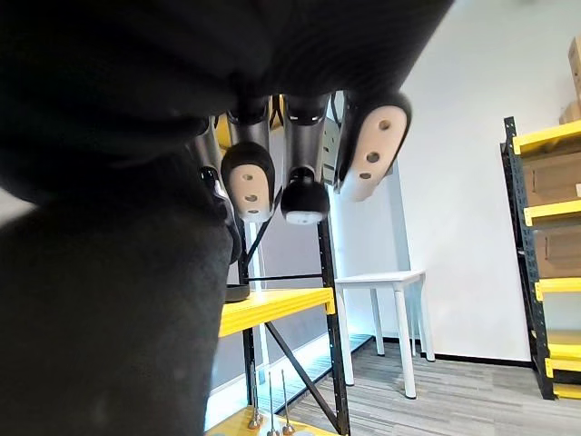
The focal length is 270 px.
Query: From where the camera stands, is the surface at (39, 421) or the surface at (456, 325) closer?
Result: the surface at (39, 421)
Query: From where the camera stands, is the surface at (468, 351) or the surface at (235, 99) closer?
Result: the surface at (235, 99)
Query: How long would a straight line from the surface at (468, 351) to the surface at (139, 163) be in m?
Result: 2.221 m
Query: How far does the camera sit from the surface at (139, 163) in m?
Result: 0.069 m
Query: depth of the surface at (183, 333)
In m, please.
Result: 0.081 m
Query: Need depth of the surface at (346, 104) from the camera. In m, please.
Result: 0.069 m
